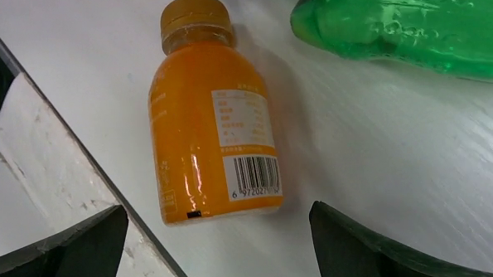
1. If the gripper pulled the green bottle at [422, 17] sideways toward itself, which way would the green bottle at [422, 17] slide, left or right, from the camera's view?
left
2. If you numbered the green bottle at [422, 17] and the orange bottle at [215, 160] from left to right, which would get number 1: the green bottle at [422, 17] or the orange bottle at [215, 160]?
the orange bottle
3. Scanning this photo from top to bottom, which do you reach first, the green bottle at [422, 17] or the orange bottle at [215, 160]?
the green bottle
